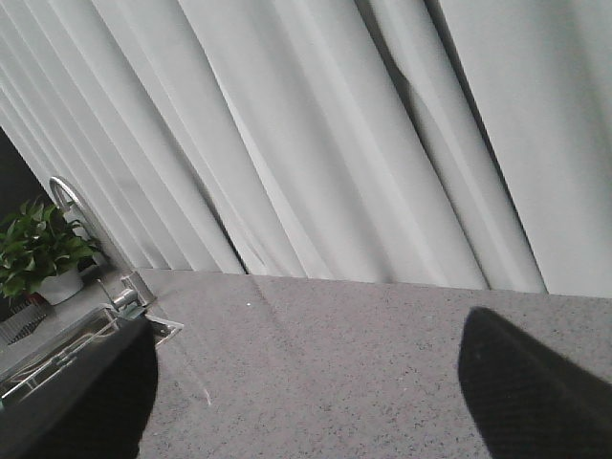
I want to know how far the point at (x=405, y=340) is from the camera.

0.601 metres

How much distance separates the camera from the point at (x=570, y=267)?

0.521 metres

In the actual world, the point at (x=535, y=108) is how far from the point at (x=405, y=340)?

0.315 metres

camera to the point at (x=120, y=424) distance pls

0.095 metres

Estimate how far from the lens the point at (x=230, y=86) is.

0.721 metres

